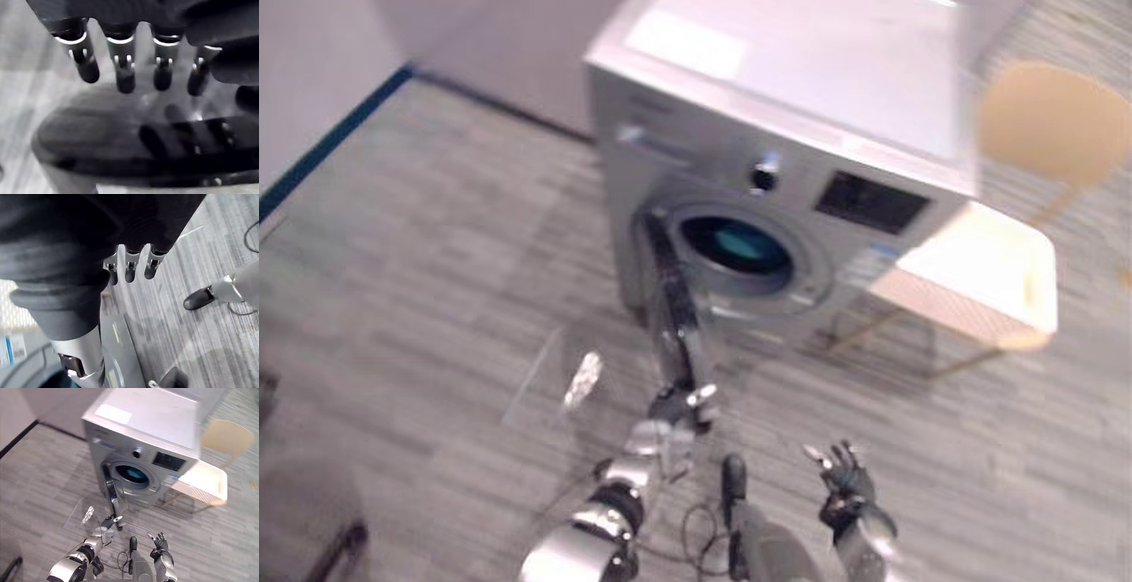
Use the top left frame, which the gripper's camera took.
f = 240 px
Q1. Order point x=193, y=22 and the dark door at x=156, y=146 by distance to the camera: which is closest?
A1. point x=193, y=22

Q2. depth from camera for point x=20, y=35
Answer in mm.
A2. 574 millimetres

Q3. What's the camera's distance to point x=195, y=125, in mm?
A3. 146 millimetres

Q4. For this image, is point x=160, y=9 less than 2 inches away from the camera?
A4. no

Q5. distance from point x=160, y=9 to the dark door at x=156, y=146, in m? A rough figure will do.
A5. 0.08 metres

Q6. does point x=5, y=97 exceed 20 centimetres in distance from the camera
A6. yes

